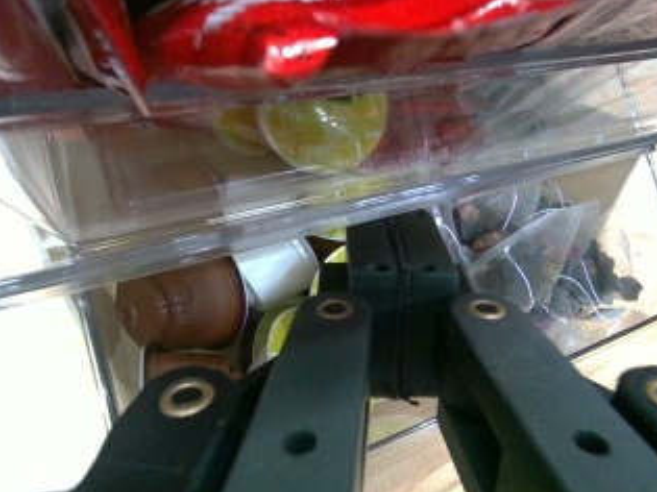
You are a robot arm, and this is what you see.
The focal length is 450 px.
estimated 3D distance, the surface at 422,351 to the coffee capsules near 186,305:
108 mm
the coffee capsules near 186,305 z-depth:
169 mm
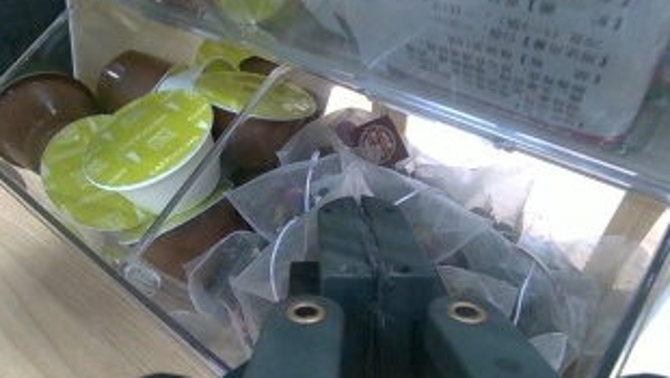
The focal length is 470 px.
estimated 3D distance, the surface at 502,9 to the tea bags near 463,232:
83 mm
the tea bags near 463,232 z-depth:
156 mm
